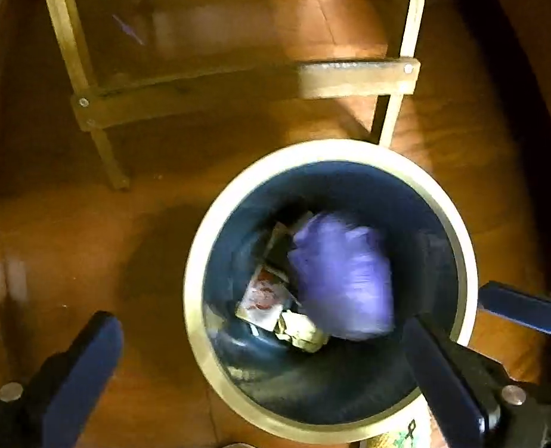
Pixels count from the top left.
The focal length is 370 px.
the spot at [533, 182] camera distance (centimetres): 58.1
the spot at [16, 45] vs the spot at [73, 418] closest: spot at [73, 418]
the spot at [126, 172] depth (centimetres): 49.4
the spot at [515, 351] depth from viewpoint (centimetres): 53.9
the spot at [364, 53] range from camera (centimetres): 57.8
